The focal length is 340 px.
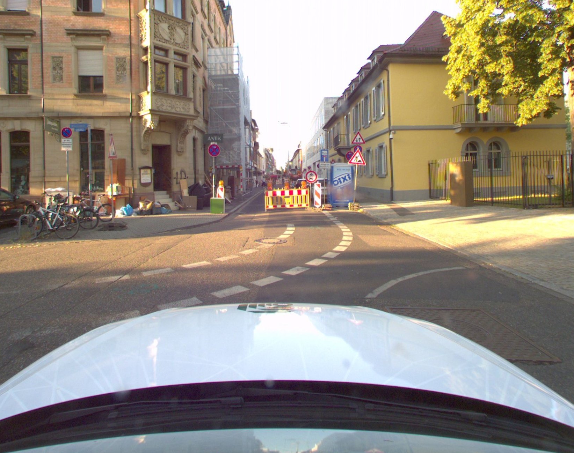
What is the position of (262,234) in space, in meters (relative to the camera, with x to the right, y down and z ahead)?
(-0.70, 0.18, 9.34)

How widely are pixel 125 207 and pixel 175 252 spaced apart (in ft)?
28.9

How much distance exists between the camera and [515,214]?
12.2 metres

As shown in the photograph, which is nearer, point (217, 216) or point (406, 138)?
point (217, 216)

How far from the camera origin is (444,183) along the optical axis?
19535 mm

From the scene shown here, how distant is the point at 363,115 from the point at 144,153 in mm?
16083

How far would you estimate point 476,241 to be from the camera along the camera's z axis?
27.4 feet

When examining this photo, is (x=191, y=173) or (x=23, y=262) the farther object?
(x=191, y=173)

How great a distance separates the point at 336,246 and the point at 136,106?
39.7 ft

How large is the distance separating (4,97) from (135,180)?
266 inches

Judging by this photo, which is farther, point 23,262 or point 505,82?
point 505,82

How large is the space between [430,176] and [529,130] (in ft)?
21.9

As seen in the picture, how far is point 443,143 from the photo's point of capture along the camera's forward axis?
19230mm

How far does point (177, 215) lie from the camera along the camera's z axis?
14.0m

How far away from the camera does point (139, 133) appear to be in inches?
585

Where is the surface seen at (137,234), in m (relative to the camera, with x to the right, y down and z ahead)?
(-4.41, 0.22, 9.75)

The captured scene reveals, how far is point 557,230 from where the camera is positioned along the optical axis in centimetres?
913

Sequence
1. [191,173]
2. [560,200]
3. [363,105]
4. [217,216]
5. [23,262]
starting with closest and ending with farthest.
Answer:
[23,262], [217,216], [560,200], [191,173], [363,105]

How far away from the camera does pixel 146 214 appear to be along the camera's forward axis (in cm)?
1423

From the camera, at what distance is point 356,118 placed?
27188 mm

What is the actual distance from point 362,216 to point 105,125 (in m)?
12.0

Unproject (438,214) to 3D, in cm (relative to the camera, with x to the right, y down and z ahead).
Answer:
(565, -50, 1332)

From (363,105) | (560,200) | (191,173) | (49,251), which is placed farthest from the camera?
(363,105)
